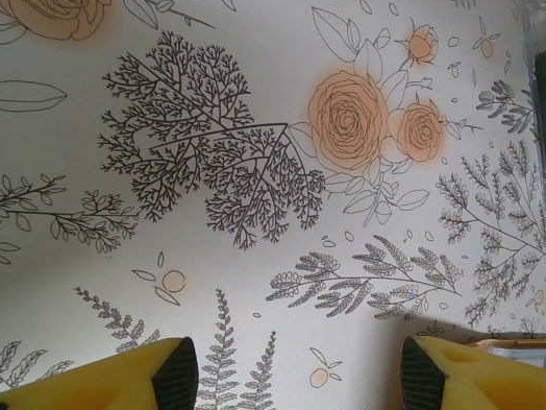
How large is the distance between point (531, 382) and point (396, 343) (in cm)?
12.1

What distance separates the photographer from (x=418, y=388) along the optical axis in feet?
0.263

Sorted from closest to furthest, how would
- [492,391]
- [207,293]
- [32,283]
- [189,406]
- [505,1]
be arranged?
[492,391] < [189,406] < [32,283] < [207,293] < [505,1]

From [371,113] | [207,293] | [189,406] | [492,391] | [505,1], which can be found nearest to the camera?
[492,391]

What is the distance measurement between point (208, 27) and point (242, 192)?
56 millimetres

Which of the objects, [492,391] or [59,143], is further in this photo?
[59,143]

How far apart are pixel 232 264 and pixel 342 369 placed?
6.9cm

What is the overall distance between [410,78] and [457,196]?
63mm

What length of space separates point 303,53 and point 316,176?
0.046 metres

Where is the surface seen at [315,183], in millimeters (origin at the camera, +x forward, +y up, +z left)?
(157, 8, -16)

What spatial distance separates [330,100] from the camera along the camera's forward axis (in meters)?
0.158

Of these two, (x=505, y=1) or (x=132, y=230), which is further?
(x=505, y=1)

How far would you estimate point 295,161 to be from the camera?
5.99 inches

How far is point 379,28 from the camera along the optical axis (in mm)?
168

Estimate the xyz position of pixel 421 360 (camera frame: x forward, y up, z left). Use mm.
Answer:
(78, -31, -29)

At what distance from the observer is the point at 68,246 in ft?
0.389

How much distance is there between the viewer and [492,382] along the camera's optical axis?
6.7cm

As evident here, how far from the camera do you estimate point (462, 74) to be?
0.634ft

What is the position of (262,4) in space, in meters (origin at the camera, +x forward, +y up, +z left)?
(0.143, 0.070, 0.004)

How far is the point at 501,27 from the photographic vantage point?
0.676ft

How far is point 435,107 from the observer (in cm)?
18.6

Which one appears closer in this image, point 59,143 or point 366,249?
point 59,143
